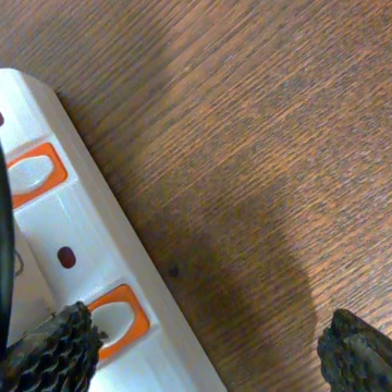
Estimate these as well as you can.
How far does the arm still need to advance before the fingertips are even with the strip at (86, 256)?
Approximately 0.018 m.
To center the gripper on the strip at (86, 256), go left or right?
Left.
